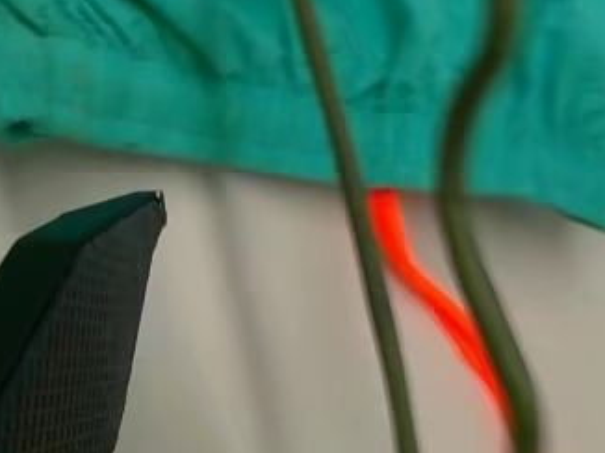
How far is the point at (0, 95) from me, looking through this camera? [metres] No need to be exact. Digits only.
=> 0.16
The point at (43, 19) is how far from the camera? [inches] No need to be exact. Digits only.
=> 6
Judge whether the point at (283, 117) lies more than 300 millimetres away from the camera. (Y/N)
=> N
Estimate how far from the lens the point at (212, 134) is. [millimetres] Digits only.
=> 188
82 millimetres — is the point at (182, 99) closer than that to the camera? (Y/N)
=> N
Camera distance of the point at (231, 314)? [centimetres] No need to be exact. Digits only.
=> 19
